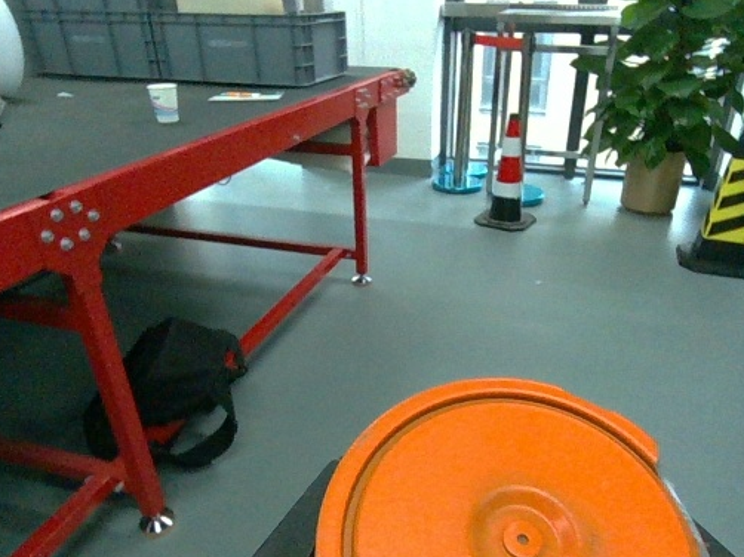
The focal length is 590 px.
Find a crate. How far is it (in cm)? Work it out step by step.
Location: (257, 51)
Edges: (156, 49), (346, 49)
Size in the image = 346 - 156 = 190 px
Actual size ≈ 69.9 cm
Distance from the camera = focal length · actual size / size in the image = 590 · 69.9 / 190 = 217.1 cm
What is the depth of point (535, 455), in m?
0.070
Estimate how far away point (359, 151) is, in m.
2.266
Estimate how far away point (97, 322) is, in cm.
109.3
